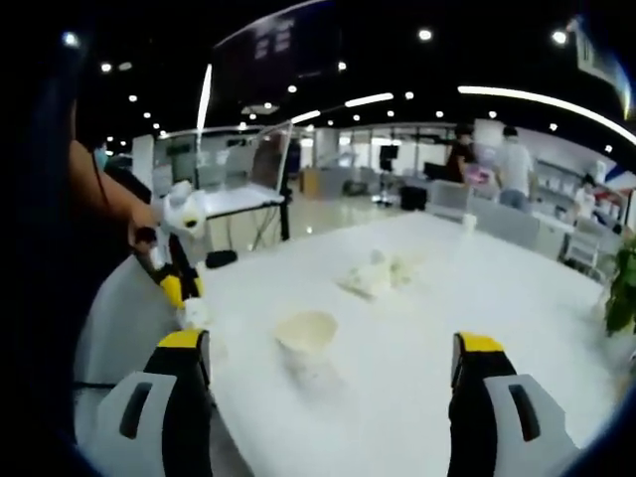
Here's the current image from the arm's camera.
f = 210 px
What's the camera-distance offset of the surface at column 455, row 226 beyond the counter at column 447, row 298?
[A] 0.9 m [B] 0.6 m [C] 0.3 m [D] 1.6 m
B
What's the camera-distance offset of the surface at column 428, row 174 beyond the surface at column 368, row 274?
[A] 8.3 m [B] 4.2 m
B
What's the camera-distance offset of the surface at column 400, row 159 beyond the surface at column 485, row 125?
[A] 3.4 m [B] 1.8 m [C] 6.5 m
B
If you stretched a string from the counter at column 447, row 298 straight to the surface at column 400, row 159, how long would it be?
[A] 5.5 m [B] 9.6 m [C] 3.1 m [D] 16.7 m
A
